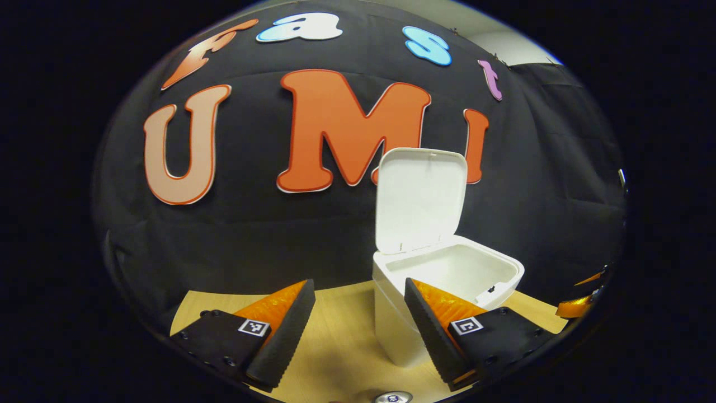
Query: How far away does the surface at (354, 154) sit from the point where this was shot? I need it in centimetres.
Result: It's 40.4 cm away.
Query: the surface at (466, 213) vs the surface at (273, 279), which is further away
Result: The surface at (466, 213) sits farther back.
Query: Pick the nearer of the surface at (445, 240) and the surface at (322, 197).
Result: the surface at (445, 240)
